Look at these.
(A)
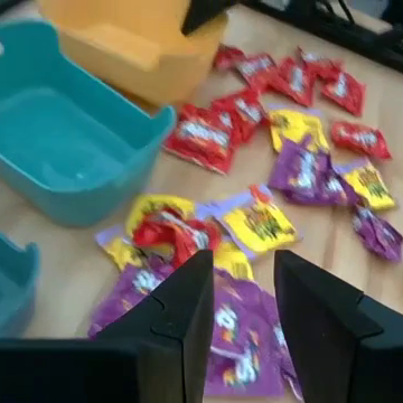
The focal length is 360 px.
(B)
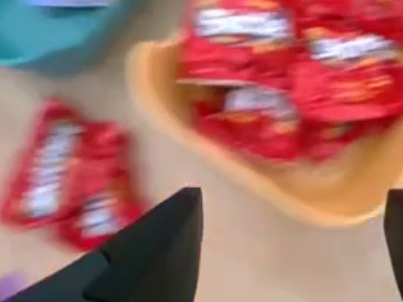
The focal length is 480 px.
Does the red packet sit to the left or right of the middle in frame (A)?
right

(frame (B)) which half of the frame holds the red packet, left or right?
left

